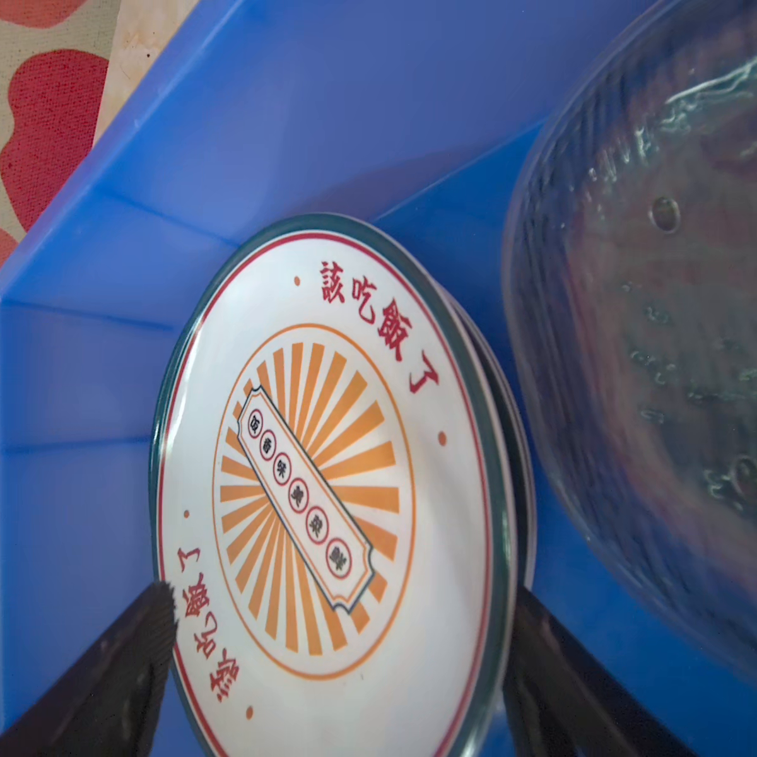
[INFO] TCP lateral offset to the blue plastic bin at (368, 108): right by 0.013 m
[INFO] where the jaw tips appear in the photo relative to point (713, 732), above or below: above
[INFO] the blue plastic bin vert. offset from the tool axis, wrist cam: up by 0.094 m
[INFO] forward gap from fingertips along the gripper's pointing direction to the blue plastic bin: 0.078 m
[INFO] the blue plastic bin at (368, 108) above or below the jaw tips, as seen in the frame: above
